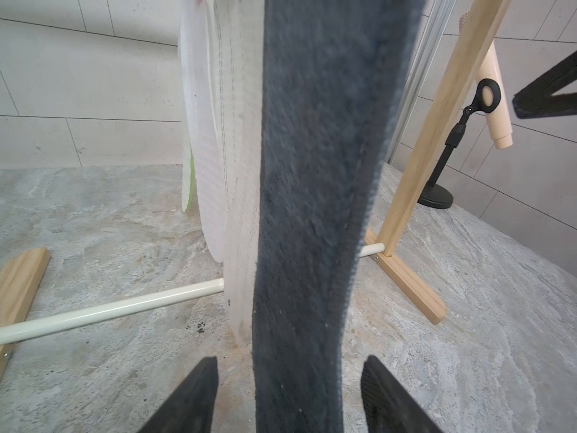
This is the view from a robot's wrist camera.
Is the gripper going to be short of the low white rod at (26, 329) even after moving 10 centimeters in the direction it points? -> No.
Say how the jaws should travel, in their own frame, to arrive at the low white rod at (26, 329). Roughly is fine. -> Move the gripper 21 centimeters to the left, 7 centimeters down and 7 centimeters forward.
